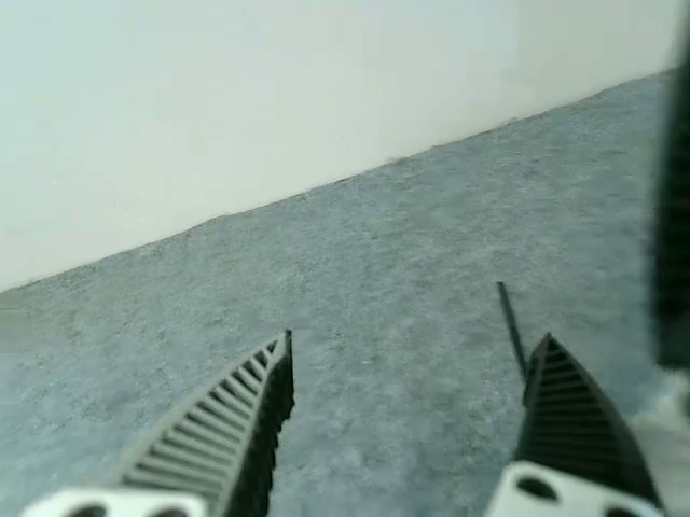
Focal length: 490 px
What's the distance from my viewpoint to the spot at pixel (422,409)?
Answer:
around 26.8 centimetres
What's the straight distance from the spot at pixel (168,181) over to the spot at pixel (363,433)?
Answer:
around 30.4 centimetres
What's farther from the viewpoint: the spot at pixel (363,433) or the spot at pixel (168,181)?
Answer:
the spot at pixel (168,181)
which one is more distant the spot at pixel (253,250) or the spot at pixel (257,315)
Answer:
the spot at pixel (253,250)
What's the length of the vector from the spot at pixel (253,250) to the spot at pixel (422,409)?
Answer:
around 21.8 centimetres
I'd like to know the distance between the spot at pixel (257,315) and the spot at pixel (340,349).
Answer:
around 7.9 centimetres
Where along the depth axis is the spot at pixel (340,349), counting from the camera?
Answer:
around 31.5 centimetres
